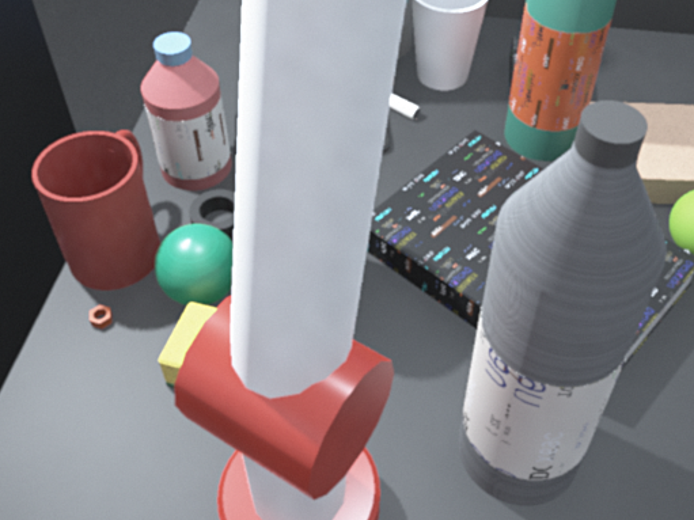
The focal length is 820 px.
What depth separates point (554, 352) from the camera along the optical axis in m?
0.43

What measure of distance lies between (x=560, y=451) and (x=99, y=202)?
1.228 feet

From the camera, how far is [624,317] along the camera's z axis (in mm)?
411

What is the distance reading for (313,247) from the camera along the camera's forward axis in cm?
35.2

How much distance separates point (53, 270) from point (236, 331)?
2.944ft

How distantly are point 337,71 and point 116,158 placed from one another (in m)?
0.43

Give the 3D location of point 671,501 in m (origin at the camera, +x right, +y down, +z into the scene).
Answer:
(0.226, 0.168, 0.575)

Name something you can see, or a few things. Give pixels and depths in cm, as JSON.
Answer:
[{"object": "ball", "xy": [196, 265], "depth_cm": 64.1}, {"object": "bottle", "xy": [186, 116], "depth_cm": 70.6}]

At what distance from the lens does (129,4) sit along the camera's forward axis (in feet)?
7.73

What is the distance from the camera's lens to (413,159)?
799 mm

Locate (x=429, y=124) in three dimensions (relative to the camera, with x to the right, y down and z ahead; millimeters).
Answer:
(85, -140, 833)

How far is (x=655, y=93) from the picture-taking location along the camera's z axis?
86.2cm

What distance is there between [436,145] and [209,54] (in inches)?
11.30

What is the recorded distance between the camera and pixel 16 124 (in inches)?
41.90

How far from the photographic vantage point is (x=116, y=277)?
69.0cm
